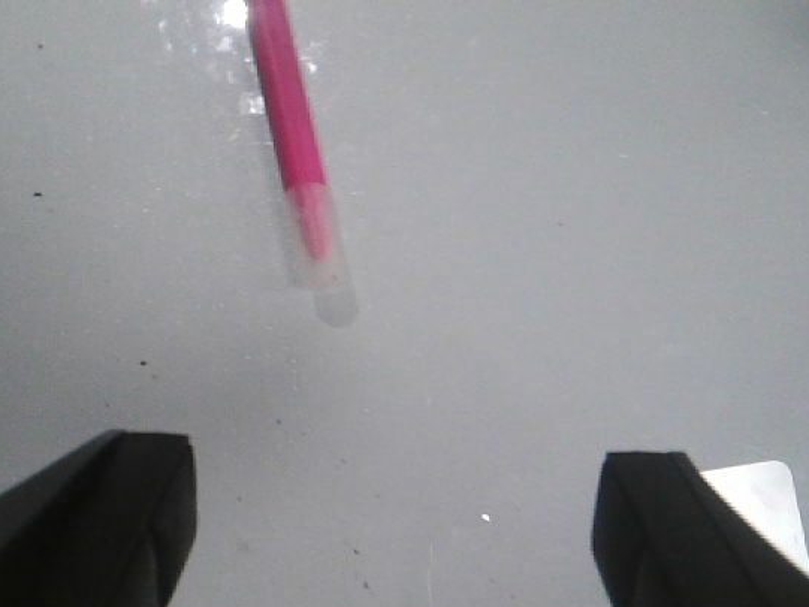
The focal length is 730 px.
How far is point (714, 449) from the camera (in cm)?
26.2
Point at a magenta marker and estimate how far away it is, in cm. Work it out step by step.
Position in the image: (319, 257)
Opposite edges: (280, 166), (320, 156)
Size in the image = sqrt((320 - 280)^2 + (166 - 156)^2) = 41 px
Physical size: about 1.5 cm
Depth = focal length * physical size / size in the image = 730 * 1.5 / 41 = 26.7 cm
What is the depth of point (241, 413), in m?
0.26
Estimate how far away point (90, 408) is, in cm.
25.7
